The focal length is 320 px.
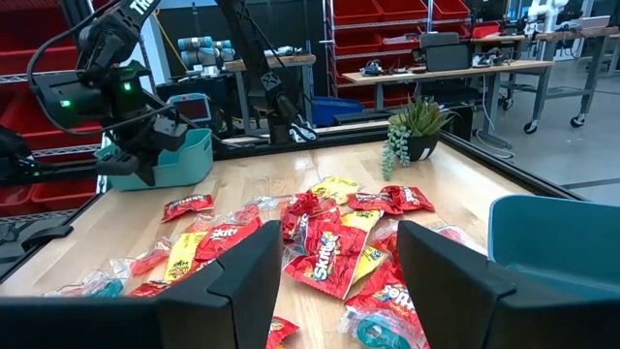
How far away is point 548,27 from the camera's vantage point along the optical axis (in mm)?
2786

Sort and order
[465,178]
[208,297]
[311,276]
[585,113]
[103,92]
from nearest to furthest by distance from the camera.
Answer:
1. [208,297]
2. [311,276]
3. [103,92]
4. [465,178]
5. [585,113]

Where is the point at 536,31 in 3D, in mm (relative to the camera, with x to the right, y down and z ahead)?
(2038, -1331, 2831)

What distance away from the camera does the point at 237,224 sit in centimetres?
43.6

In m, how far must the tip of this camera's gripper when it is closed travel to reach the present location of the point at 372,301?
0.21

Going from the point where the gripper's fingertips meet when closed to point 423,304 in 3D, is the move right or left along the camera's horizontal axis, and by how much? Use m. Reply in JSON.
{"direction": "right", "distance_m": 0.020}

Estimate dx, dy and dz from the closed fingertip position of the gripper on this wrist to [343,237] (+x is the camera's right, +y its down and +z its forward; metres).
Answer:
(0.024, 0.048, 0.240)

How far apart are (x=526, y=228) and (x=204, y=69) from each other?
8.731 feet

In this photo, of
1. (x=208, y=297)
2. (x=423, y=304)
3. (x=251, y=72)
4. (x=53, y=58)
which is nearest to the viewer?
(x=208, y=297)

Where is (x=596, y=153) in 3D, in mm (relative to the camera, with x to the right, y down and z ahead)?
(2023, -172, 2217)

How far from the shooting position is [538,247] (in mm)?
304

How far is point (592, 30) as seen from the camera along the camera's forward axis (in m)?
2.64

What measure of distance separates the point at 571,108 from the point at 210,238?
13.766ft

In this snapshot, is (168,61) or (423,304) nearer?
(423,304)

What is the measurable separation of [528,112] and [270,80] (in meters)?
3.60

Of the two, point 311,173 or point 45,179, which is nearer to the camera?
point 311,173

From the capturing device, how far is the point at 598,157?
216.2 centimetres

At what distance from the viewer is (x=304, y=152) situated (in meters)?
0.74

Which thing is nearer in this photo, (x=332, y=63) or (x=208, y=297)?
(x=208, y=297)

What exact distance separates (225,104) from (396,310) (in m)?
2.60

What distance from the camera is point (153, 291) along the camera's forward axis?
30.8cm

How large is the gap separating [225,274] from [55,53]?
2116 millimetres

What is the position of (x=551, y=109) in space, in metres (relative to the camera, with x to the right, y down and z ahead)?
(2.606, -0.748, 3.386)

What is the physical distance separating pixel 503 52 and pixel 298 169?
2875 millimetres

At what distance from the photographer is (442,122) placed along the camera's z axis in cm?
57.9

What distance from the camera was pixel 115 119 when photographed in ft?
1.61

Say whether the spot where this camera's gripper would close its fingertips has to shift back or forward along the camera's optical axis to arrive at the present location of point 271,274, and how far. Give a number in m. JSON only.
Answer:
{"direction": "back", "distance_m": 0.021}
